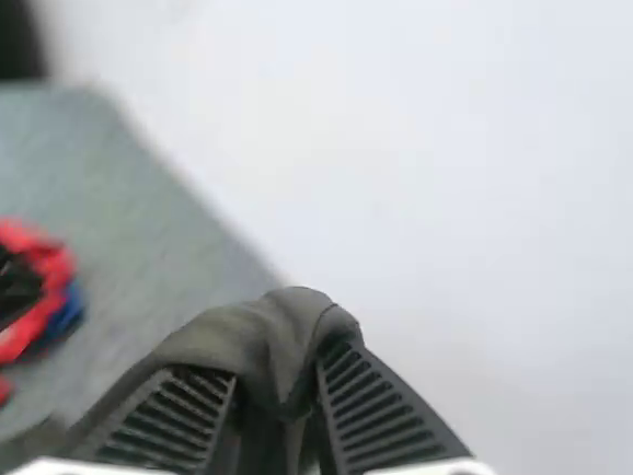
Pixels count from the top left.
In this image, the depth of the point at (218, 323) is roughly 11 centimetres.
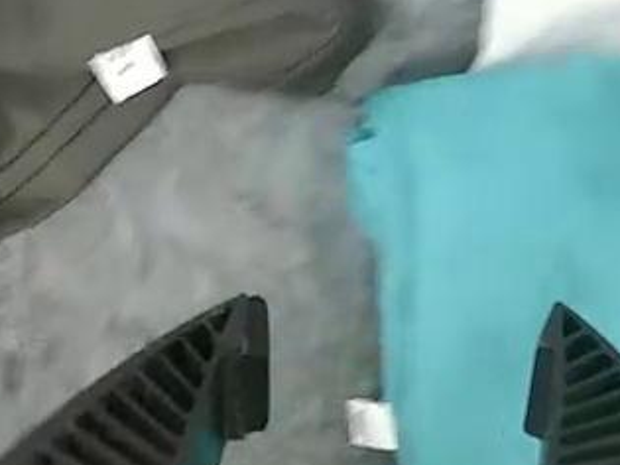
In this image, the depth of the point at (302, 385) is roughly 27 centimetres.
